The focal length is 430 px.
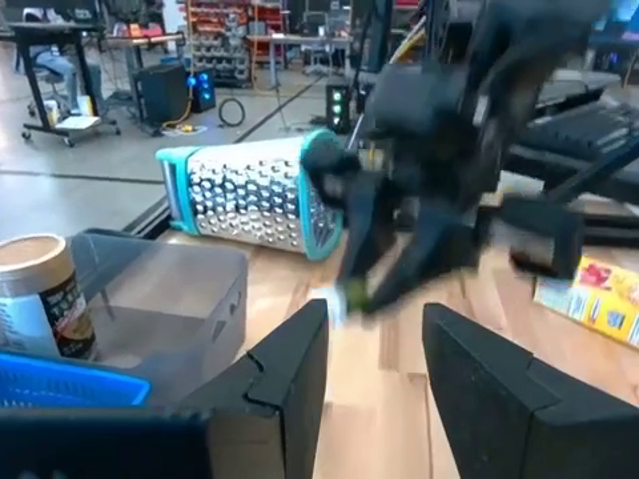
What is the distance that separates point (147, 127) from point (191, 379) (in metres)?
4.204

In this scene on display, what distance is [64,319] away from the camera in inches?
13.68

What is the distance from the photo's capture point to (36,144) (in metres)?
3.753

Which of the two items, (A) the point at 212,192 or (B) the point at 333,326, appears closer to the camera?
(B) the point at 333,326

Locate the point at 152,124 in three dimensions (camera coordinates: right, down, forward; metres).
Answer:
(-1.575, -1.088, 4.133)

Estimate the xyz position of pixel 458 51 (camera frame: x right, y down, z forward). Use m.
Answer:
(0.093, -0.125, 0.283)

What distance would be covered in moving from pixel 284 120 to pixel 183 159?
3896mm

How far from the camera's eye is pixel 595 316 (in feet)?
1.375

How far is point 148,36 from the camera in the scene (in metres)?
4.044

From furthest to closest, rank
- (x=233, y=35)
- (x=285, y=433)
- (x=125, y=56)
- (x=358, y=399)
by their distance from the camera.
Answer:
(x=233, y=35) → (x=125, y=56) → (x=358, y=399) → (x=285, y=433)

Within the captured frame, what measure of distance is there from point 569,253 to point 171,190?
0.498 m

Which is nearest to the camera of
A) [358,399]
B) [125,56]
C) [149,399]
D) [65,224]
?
[149,399]

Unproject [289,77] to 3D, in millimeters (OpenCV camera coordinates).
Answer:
(-375, -2045, 5480)

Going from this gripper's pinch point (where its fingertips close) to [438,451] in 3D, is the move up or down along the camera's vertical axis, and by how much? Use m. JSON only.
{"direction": "down", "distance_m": 0.135}

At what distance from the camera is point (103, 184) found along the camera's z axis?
9.910 feet

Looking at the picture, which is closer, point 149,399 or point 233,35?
point 149,399

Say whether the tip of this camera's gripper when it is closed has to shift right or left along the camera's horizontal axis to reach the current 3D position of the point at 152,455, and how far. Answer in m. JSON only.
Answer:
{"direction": "left", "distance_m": 0.029}

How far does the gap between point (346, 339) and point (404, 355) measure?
5.7 cm

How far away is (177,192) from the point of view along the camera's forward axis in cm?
57.0

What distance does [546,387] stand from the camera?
0.202 ft

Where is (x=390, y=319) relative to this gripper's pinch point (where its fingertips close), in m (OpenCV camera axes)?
(0.060, 0.064, 0.335)

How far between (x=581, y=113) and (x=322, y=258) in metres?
0.687

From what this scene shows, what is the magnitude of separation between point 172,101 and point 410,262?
4.394m

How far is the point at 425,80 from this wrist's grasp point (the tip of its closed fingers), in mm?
159

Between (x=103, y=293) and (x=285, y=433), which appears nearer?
(x=285, y=433)

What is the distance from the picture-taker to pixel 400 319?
0.444 metres

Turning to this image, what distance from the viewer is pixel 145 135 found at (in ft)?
13.315
